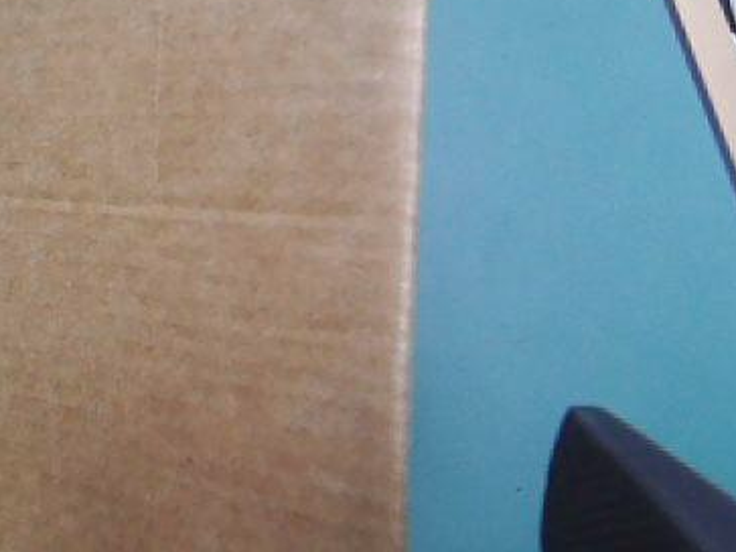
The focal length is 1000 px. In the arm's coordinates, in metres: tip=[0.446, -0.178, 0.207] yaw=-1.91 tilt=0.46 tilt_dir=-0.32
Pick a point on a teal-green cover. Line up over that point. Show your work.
Teal-green cover: at (593, 266)
Where the gripper would land: (231, 389)
Offset right in the image: about 0.092 m
Offset up in the image: about 0.033 m
Image right, in the arm's axes = (cos(yaw), sin(yaw)) = (cos(-1.91), sin(-1.91)) = (-0.333, -0.943)
Image up, in the arm's axes = (-sin(yaw), cos(yaw)) = (0.943, -0.333)
Move = offset right * image right + offset up * image up = 0.092 * (-0.333, -0.943) + 0.033 * (0.943, -0.333) = (0.000, -0.098) m
Goal = tip + move = (0.446, -0.178) + (0.000, -0.098) = (0.446, -0.276) m
Length of the move = sqrt(0.000^2 + (-0.098)^2) = 0.098 m
Lined up before the move (within 0.02 m)? 0.098 >= 0.02, so no
